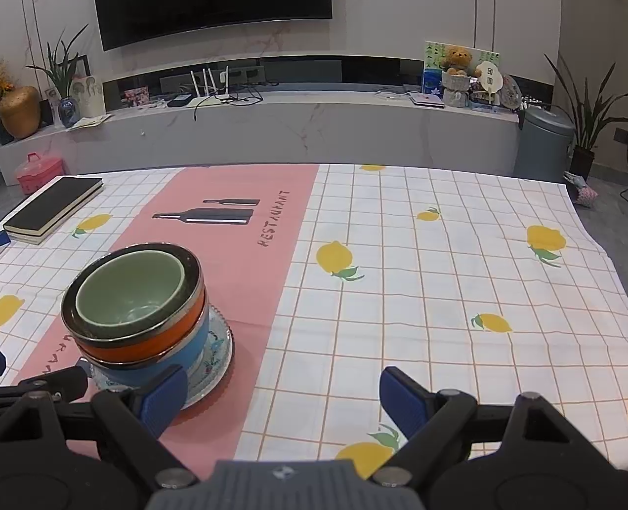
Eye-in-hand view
From the camera's viewpoint, the closer of the spot at (50,160) and the spot at (577,298) is the spot at (577,298).
From the camera's viewpoint, the closer of the spot at (182,357) and the spot at (550,320) is the spot at (182,357).
The distance from the camera to the spot at (414,60) comes out to 1.71 metres.
From the look of it, the spot at (411,22) is 1.55 metres from the camera.
